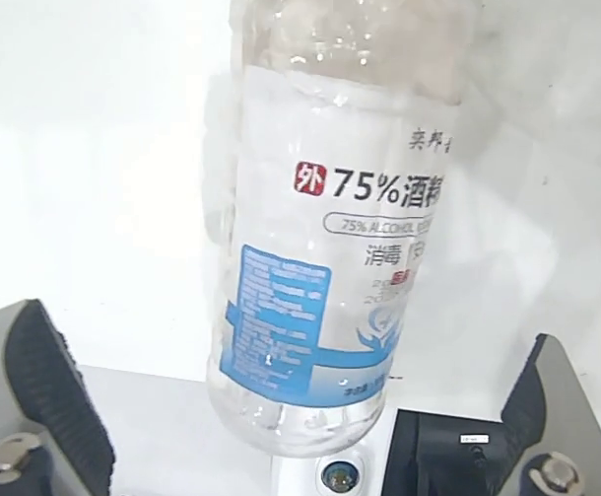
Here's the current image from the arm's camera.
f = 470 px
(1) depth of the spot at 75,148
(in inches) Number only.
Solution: 7.2
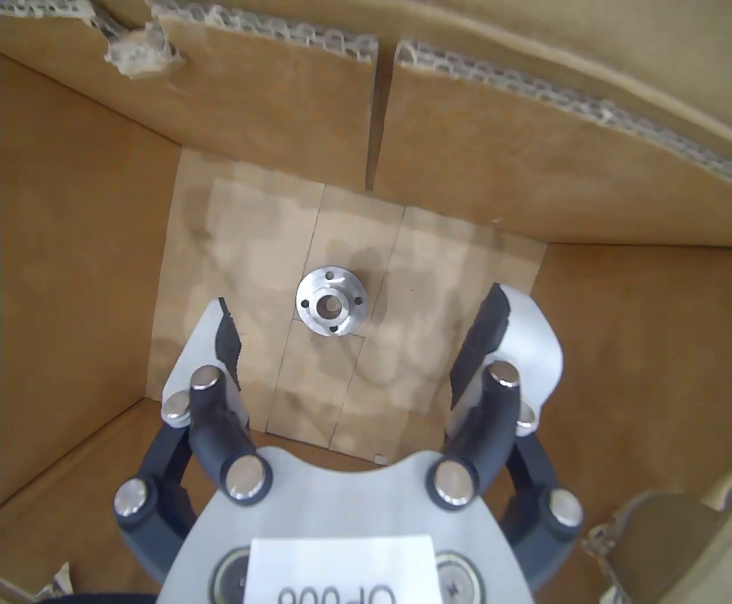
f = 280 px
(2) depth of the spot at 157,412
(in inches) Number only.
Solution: 9.2
